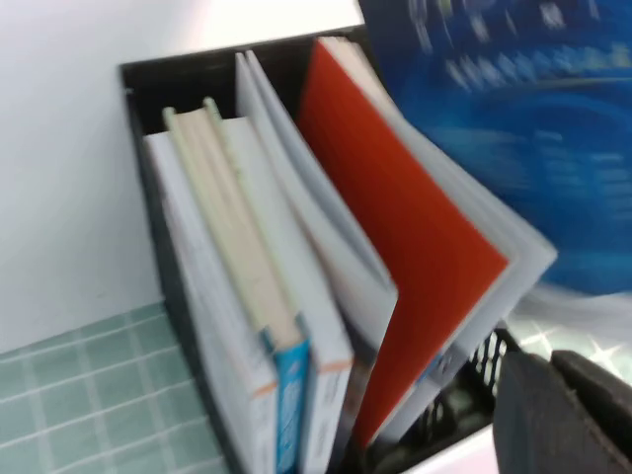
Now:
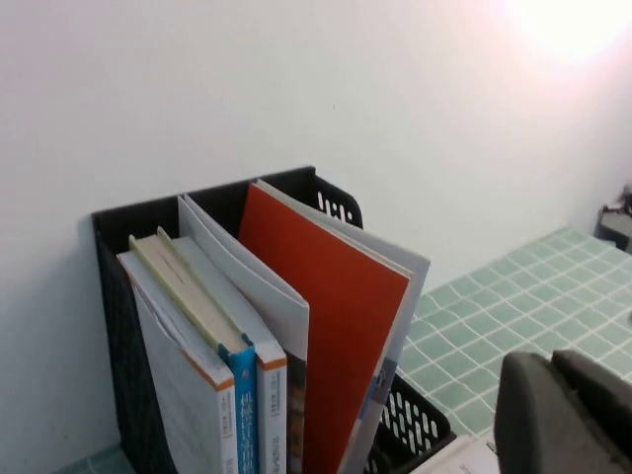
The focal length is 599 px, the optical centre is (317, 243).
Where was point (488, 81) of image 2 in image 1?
out of view
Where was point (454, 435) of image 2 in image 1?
hidden
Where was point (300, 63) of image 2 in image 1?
out of view
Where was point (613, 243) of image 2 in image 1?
out of view
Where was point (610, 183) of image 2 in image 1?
out of view
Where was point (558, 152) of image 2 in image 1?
out of view
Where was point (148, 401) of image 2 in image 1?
[184, 306]
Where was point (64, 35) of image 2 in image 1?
out of view
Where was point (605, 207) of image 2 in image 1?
out of view
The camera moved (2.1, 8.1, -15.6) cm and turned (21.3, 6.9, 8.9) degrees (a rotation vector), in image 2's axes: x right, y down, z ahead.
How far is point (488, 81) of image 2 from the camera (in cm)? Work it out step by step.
Match in image 1: out of view, so can't triangulate
Depth ≈ 82.0 cm
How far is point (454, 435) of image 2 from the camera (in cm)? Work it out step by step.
Match in image 1: hidden, so can't triangulate
Depth ≈ 58.6 cm
